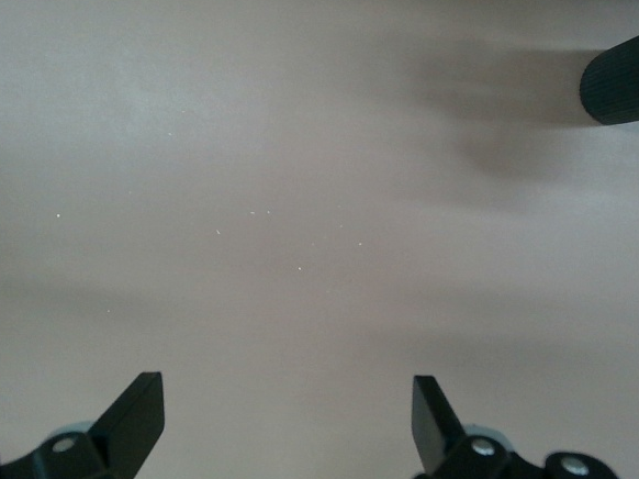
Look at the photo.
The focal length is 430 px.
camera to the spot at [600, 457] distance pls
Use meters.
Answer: 0.624 m
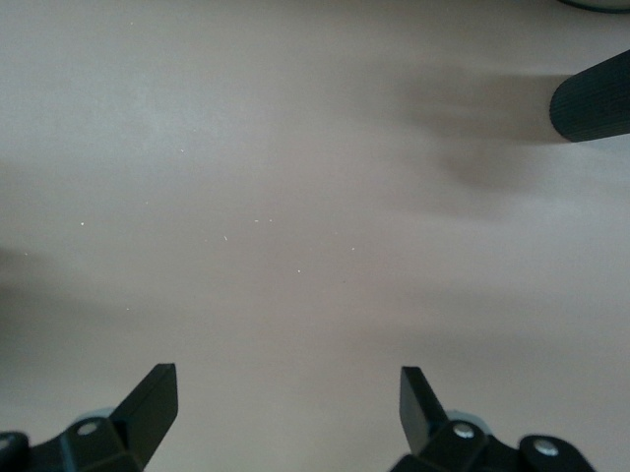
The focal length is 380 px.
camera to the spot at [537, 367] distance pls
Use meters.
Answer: 0.601 m
